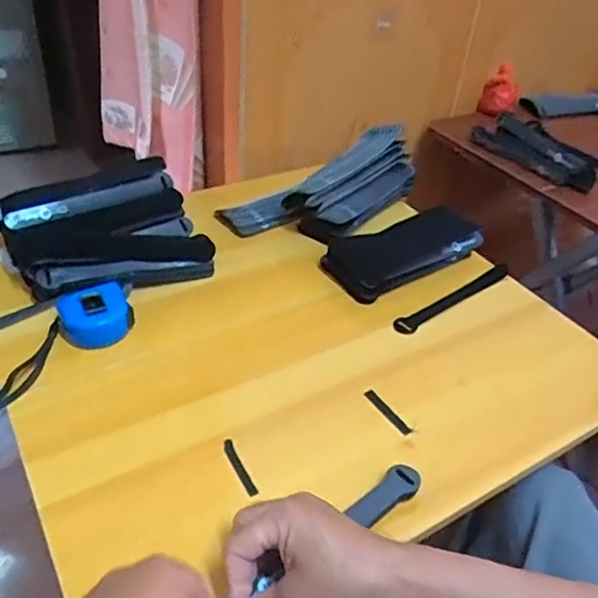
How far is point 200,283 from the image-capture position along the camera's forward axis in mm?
698

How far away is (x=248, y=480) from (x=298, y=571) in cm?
14.4

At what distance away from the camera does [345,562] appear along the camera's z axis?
14.53 inches

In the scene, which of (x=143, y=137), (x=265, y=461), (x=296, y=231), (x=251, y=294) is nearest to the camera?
(x=265, y=461)

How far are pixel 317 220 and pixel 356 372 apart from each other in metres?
0.25

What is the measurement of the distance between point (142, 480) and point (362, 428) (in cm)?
20.4

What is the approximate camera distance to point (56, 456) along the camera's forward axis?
503mm

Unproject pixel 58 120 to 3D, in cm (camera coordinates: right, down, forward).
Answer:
(-78.0, -57.9, 192.5)

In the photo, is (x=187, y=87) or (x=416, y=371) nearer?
(x=416, y=371)

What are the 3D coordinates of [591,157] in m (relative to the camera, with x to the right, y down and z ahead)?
(0.502, -0.242, 1.019)

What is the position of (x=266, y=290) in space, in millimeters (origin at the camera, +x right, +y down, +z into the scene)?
(-39, -10, 719)

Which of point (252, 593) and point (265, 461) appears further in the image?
point (265, 461)

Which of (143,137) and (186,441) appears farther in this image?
(143,137)

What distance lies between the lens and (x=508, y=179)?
979 millimetres

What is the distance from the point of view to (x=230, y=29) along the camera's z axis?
0.89 metres

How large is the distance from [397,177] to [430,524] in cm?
52.0

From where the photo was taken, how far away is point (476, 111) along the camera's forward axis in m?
1.11

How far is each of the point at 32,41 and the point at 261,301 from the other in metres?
1.49

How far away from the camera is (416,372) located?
0.62 m

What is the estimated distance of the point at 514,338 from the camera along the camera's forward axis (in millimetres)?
672

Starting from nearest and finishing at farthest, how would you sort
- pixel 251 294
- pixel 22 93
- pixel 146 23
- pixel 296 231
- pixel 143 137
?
1. pixel 251 294
2. pixel 296 231
3. pixel 146 23
4. pixel 143 137
5. pixel 22 93

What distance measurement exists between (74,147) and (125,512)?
1.77 metres

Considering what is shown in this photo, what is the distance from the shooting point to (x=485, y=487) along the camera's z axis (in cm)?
52.1
